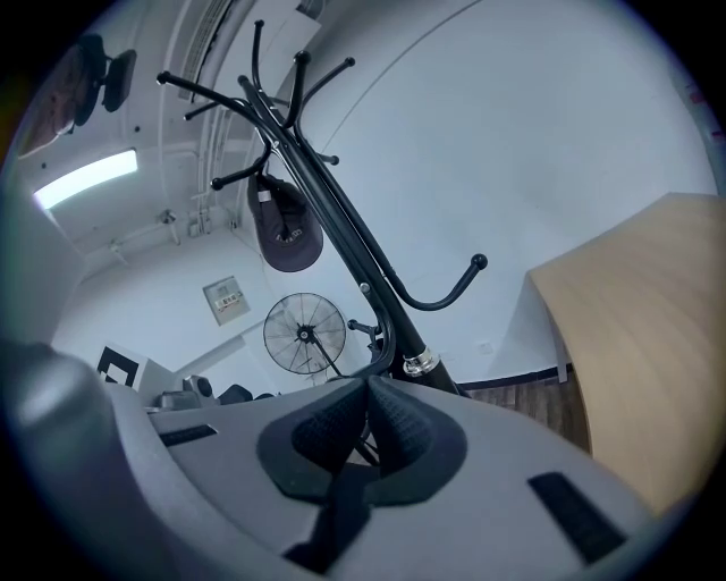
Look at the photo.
pixel 520,367 or the handle at 390,335 in front	The handle at 390,335.
pixel 253,370-pixel 312,208 closer to camera	Pixel 312,208.
camera distance pixel 247,246 minus pixel 259,385	0.4 m.
pixel 243,301 z distance from camera	2.0 m.
range to pixel 239,243	2.2 m.
